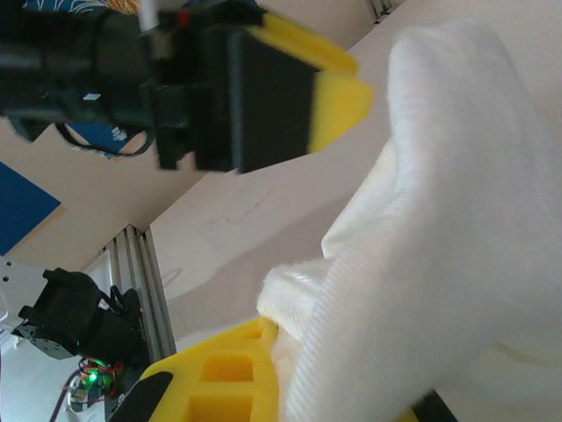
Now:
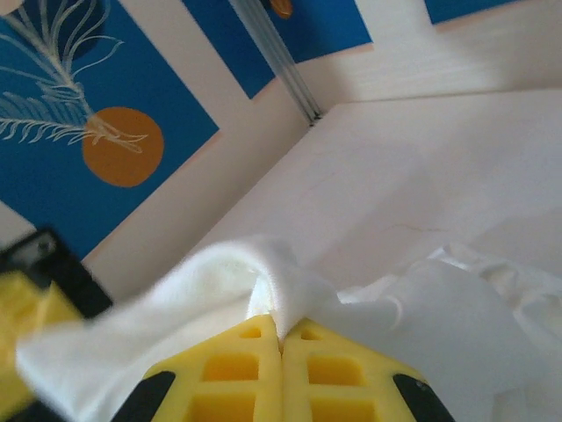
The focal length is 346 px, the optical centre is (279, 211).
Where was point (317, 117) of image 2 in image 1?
[385, 12]
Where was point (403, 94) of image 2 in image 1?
out of view
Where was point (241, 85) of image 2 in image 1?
out of view
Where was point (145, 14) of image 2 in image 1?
out of view
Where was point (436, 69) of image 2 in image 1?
out of view
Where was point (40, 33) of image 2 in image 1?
out of view
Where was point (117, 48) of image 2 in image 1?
out of view
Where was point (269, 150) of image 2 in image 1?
hidden
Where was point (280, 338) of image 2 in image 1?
moved
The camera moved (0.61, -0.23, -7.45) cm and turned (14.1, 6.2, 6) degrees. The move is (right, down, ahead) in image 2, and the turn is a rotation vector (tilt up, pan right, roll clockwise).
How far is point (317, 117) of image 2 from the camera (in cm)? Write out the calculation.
Match in image 1: (385, 12)
Lens distortion: small
With the camera's turn undone = (385, 12) rotated by (-14.1, -6.2, -6) degrees = (322, 109)
Parallax in y = 109 − 117 = -8 px, too small to triangulate
Depth ≈ 93.0 cm
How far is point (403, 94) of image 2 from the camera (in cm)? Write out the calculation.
Match in image 1: out of view, so can't triangulate
Depth ≈ 68.9 cm
